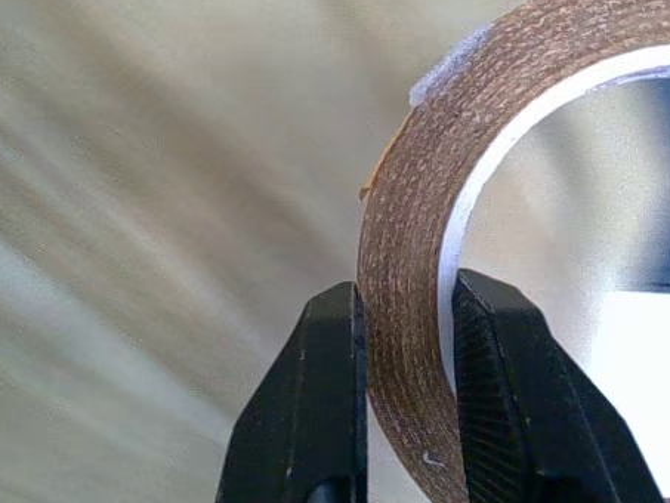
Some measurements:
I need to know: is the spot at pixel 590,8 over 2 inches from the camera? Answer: Yes.
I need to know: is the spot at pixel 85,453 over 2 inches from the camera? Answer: Yes.
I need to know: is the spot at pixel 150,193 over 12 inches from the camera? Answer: No.
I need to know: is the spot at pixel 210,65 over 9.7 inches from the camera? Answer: No.
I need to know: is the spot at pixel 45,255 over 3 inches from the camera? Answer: Yes.
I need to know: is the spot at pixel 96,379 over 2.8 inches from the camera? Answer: Yes.
